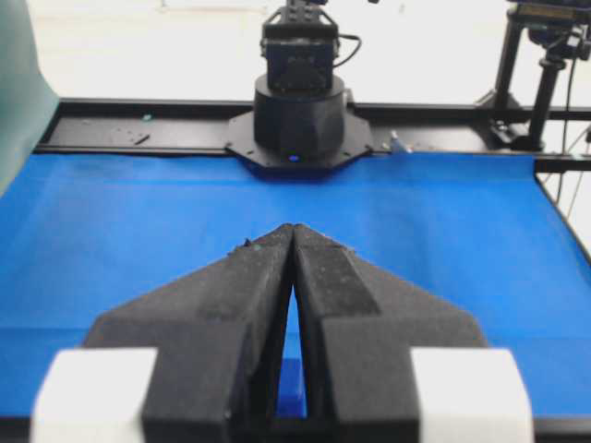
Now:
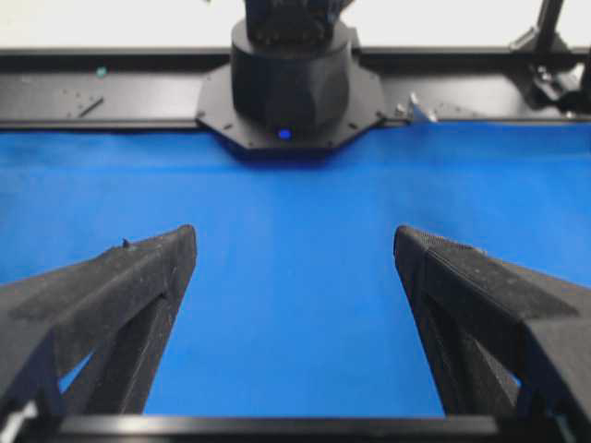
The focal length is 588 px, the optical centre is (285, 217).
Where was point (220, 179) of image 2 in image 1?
[243, 189]
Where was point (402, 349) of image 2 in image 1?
hidden
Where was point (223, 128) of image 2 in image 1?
[246, 153]
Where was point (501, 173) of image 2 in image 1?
[461, 191]
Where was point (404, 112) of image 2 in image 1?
[388, 147]
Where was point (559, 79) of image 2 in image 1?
[511, 128]
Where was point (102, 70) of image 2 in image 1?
[148, 116]
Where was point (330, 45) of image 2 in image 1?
[329, 92]
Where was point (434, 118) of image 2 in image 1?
[410, 150]
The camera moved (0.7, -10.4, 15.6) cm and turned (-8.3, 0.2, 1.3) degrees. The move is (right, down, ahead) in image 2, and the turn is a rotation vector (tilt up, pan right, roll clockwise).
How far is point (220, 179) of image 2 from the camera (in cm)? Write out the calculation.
Match in image 1: (243, 189)
Lens distortion: small
Without the rotation = (243, 189) rotated by (8.3, -0.2, -1.3) degrees = (239, 103)
Parallax in y = 103 - 179 = -76 px
Pixels from centre = 103 - 217 = -114 px
Depth = (focal length * move down - pixels from centre * move ahead) / parallax = (588 * (-10.4) - (-114) * 15.6) / (-76) = (-6115.2 - (-1778.4)) / (-76) = -4336.8 / (-76) = 57.1 cm
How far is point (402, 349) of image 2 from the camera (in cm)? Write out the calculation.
Match in image 1: hidden, so can't triangulate
Depth by eye: about 43.0 cm
